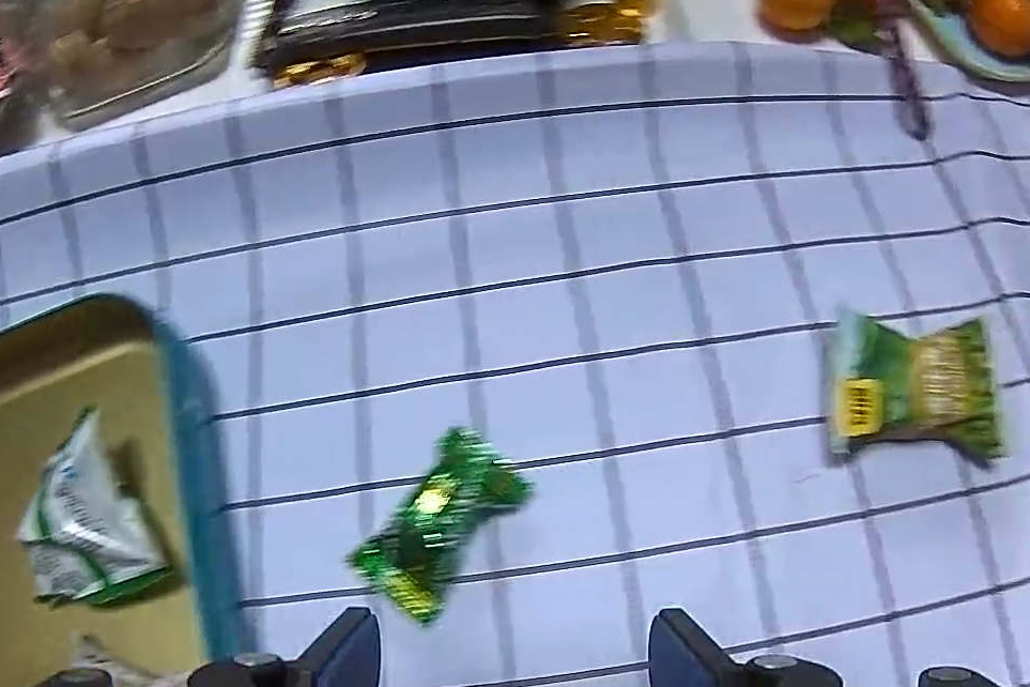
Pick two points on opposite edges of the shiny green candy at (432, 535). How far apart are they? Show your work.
Real size ≈ 5.8 cm
Endpoints: (385, 597), (498, 452)
Size in the image = √((498 - 385)² + (597 - 452)²) = 184 px
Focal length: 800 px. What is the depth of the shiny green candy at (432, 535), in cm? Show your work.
Depth = focal length · real size / size in the image = 800 · 5.8 / 184 = 25.2 cm
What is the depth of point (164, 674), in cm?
24.3
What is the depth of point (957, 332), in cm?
24.6
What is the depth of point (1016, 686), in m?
0.218
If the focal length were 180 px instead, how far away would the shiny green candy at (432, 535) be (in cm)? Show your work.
Depth = focal length · real size / size in the image = 180 · 5.8 / 184 = 5.7 cm
